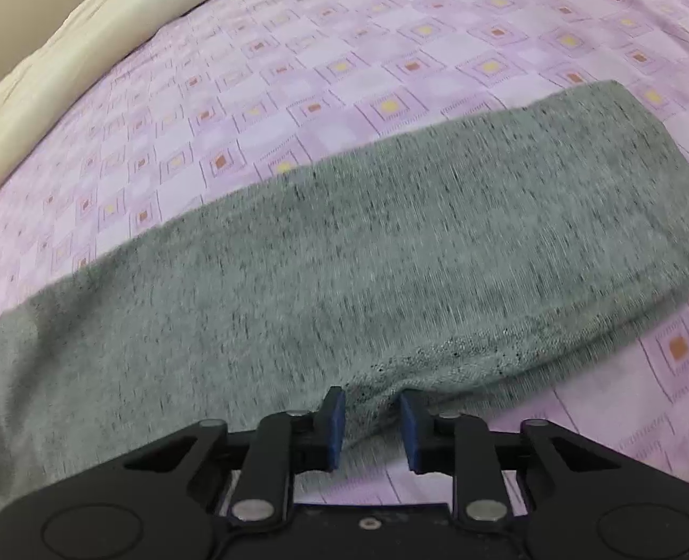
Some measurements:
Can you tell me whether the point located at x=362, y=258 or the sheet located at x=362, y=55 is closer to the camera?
the point located at x=362, y=258
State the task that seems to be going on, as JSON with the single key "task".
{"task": "folding or handling a grey cloth on a bed"}
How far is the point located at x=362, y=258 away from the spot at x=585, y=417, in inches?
4.7in
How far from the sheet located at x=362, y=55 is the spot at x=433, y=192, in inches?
6.7in
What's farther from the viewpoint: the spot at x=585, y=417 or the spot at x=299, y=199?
the spot at x=299, y=199
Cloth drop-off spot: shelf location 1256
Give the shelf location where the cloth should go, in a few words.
Shelf location 1256
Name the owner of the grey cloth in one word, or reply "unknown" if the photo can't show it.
Unknown
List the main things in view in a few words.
Grey cloth, patterned sheet, cream fabric, black gripper
